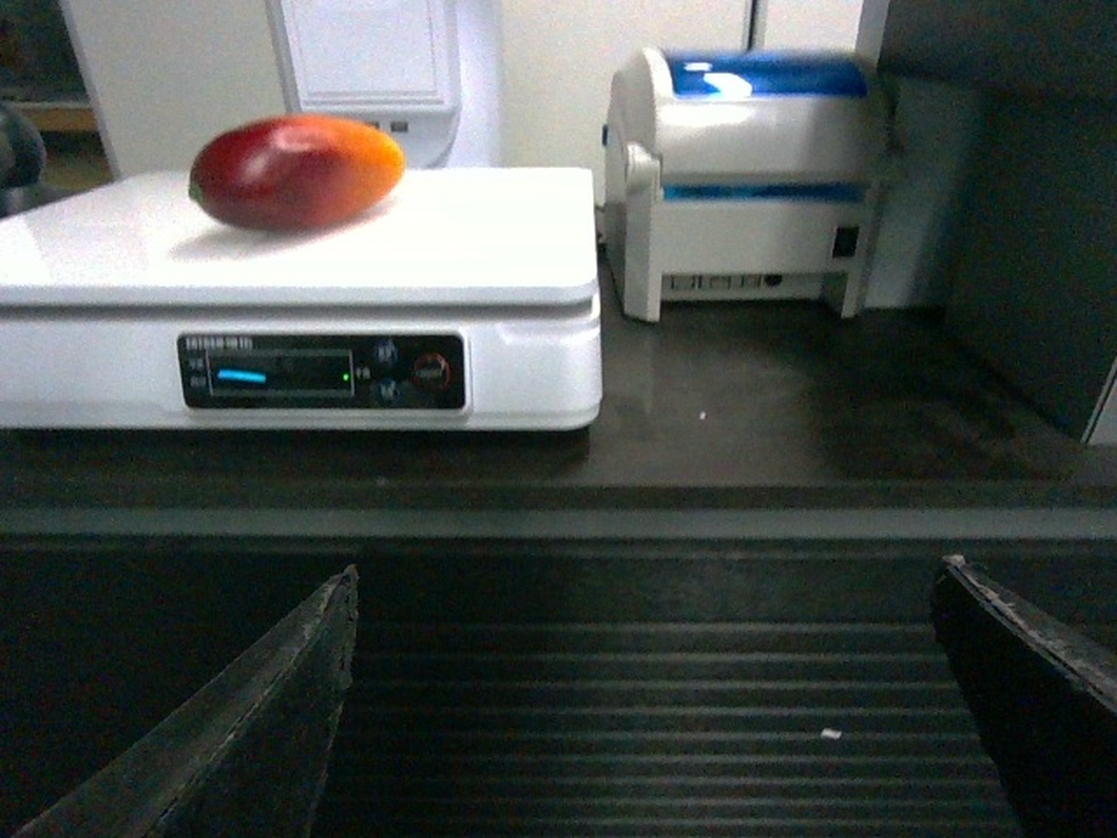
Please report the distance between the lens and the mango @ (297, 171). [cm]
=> 35.5 cm
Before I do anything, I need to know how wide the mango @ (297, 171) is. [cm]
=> 6.0 cm
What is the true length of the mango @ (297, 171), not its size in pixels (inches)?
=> 4.5 in
